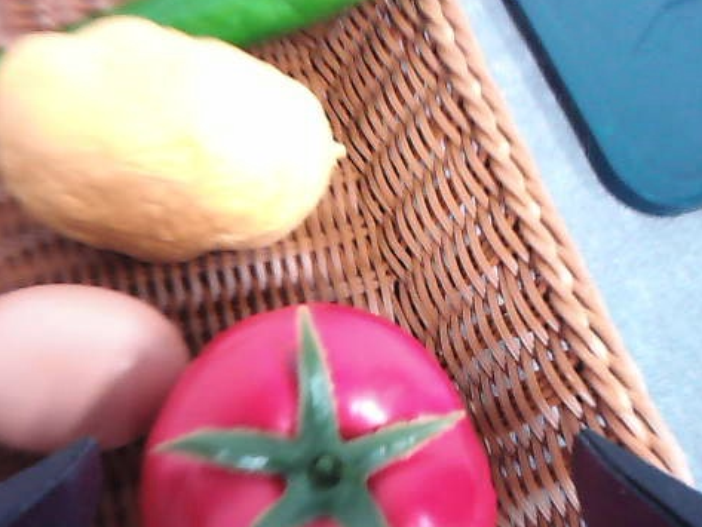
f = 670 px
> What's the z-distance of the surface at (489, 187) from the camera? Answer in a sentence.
Its depth is about 19.3 centimeters.
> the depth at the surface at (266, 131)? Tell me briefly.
18.2 centimeters.
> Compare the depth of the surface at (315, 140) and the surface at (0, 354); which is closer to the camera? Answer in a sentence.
The surface at (0, 354) is closer to the camera.
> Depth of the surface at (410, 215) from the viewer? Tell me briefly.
About 21.9 centimeters from the camera.
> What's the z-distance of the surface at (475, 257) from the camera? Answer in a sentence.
I'd estimate 19.7 centimeters.
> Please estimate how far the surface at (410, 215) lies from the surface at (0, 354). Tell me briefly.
Looks like 12.4 centimeters.
